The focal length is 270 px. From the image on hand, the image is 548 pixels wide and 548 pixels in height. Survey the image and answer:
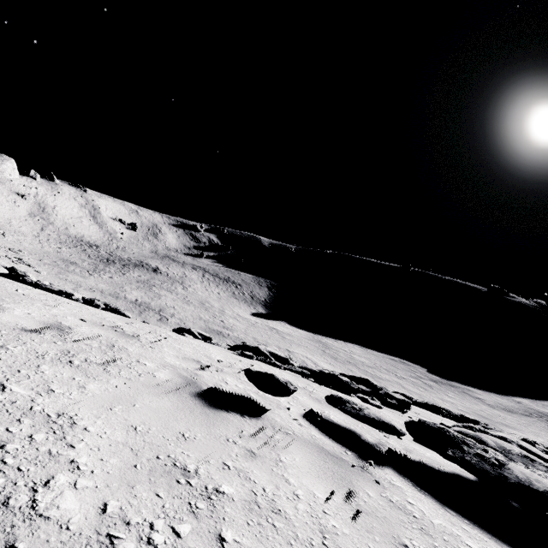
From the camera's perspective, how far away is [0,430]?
164 cm

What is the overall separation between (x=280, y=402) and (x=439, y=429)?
220 centimetres

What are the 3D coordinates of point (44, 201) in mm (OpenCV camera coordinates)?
(-61776, -19442, 73625)

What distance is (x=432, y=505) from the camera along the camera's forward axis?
265cm

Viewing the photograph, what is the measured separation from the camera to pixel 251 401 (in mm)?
3643

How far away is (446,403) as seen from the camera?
33125mm

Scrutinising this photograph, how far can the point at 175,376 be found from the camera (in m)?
3.60

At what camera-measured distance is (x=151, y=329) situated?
19.9ft

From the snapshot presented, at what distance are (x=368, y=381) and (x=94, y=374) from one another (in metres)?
9.67

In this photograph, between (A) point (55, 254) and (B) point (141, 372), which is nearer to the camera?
(B) point (141, 372)

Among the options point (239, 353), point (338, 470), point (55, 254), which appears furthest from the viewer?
point (55, 254)

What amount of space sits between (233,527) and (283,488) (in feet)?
2.06

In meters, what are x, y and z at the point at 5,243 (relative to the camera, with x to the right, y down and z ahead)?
(-42.98, -4.87, 43.88)

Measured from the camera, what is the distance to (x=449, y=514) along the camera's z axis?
8.55ft

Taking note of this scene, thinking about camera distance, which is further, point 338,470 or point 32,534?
point 338,470

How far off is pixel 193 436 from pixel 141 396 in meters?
0.77

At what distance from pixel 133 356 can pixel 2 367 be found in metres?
1.55

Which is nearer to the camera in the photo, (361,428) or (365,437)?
(365,437)

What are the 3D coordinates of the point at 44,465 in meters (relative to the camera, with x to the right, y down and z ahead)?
(-1.26, 1.04, 1.50)

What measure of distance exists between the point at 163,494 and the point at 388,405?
9158 mm

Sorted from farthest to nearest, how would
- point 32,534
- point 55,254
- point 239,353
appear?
point 55,254 → point 239,353 → point 32,534

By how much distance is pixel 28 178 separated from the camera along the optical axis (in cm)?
7712

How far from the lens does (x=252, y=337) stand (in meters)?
36.8
